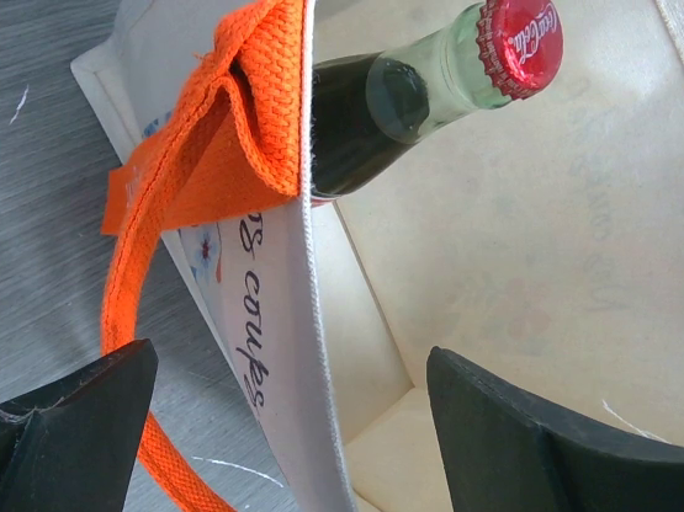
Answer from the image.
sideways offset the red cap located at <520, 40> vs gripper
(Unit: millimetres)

57 right

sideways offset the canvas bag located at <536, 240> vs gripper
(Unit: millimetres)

143 right

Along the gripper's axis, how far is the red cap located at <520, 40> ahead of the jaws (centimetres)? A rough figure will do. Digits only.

4

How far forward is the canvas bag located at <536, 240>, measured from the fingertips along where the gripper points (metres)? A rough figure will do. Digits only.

0.13

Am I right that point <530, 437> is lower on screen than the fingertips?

yes

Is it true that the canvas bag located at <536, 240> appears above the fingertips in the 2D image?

yes

